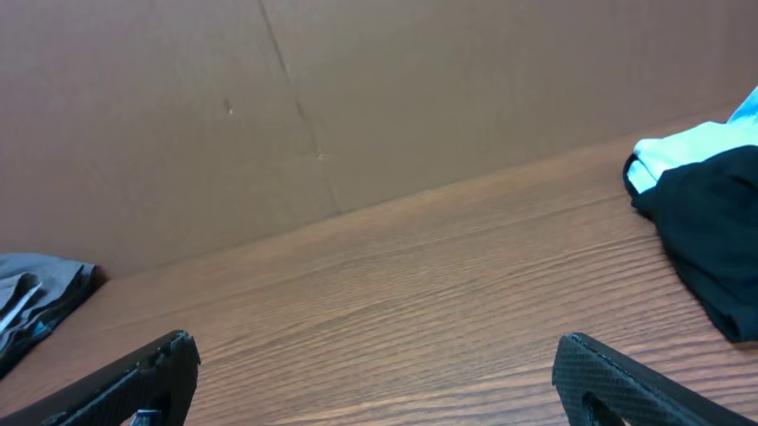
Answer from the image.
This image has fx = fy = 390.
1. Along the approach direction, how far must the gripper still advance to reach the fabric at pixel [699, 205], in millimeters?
228 mm.
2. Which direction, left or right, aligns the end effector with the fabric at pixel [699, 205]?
Right.
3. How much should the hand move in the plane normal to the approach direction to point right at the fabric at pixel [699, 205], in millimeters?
Right: 274 mm, down: 59 mm.
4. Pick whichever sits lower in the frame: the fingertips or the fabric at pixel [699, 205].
The fingertips.
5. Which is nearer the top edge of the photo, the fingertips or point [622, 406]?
The fingertips.
